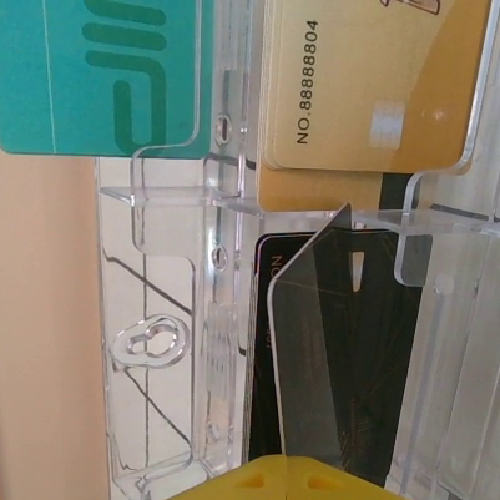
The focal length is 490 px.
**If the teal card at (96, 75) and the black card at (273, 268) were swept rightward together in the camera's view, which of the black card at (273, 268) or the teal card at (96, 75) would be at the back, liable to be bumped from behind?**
the teal card

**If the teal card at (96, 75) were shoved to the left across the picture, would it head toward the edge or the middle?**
the edge

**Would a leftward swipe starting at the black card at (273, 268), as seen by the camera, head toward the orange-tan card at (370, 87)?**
no

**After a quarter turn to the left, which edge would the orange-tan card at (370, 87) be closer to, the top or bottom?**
top

